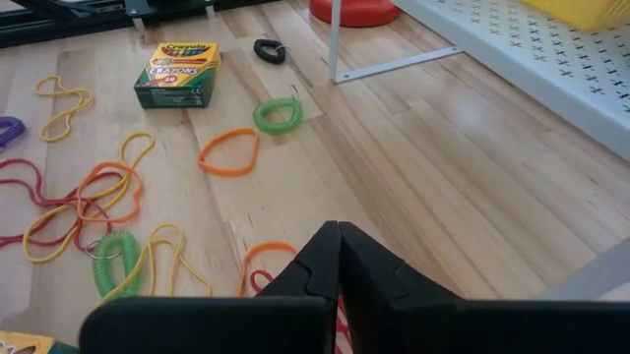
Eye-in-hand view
- Could you tell me how far apart the spot at (x=412, y=244) and the spot at (x=568, y=206) really are? (in m)
- approximately 0.149 m
- Would you say the spot at (x=513, y=256) is behind the spot at (x=343, y=142), depth-wise, from the camera's view?
- nope
- Which one is more in the foreground, the spot at (x=369, y=252) or the spot at (x=257, y=180)?
- the spot at (x=369, y=252)
